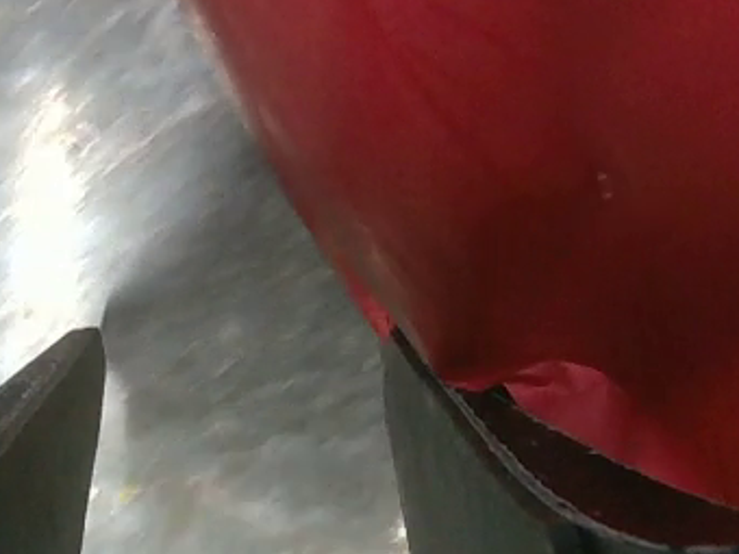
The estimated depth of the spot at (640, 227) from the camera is 6.0 inches.
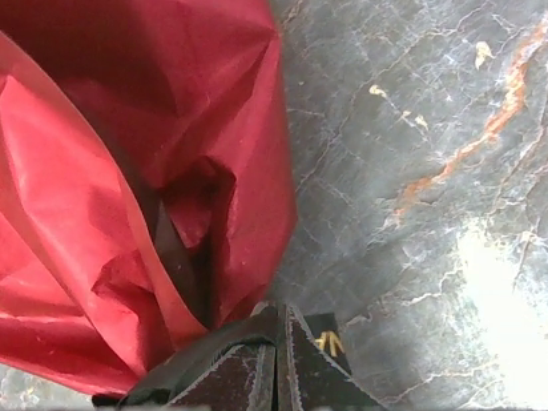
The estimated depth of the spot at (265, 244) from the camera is 8.3 inches.
